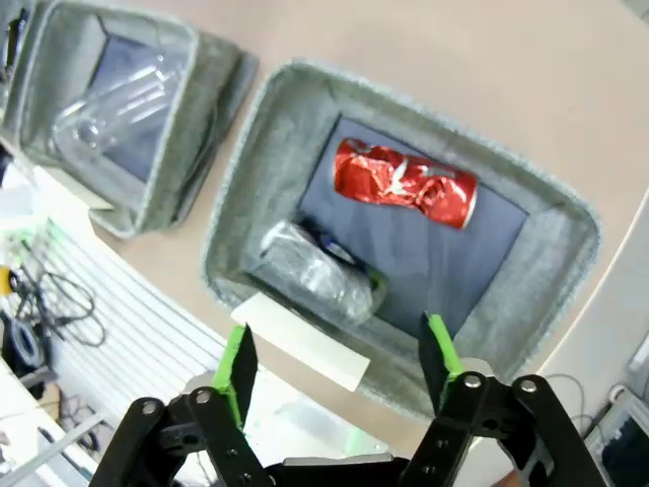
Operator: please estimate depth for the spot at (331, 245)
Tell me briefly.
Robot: Looks like 365 mm.
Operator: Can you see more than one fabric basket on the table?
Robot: Yes, there is more than one fabric basket on the table.
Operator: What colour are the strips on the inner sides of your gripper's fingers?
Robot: The strips are bright green.
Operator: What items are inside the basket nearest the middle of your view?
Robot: A crushed can and a crumpled clear plastic bottle.
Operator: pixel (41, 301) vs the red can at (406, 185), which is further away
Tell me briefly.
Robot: Farther: pixel (41, 301)
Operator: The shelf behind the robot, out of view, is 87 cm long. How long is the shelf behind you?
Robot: 87 cm.
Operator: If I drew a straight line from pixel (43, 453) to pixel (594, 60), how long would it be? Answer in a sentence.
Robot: They're about 1098 mm apart.
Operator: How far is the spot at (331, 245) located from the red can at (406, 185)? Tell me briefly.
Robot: roughly 108 mm
